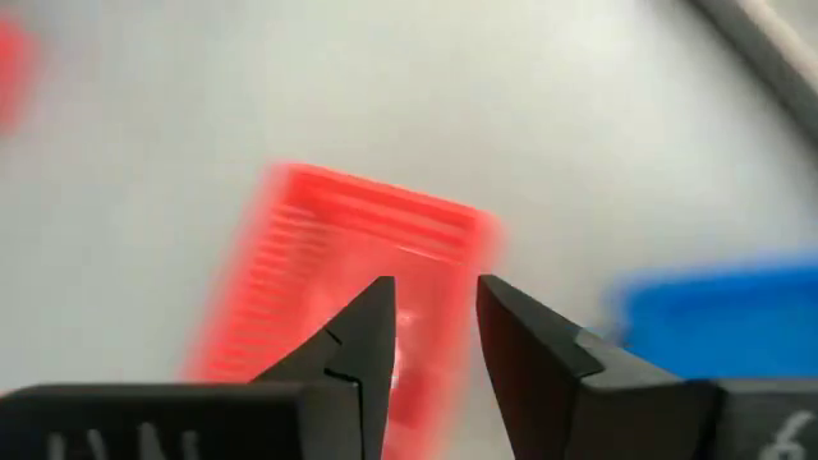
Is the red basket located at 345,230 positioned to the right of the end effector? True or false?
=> False
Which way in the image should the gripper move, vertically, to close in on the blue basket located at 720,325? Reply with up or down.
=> Down
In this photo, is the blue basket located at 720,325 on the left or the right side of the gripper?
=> Right
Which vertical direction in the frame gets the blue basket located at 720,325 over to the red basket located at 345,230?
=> Up
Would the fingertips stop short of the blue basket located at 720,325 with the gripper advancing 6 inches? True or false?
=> False
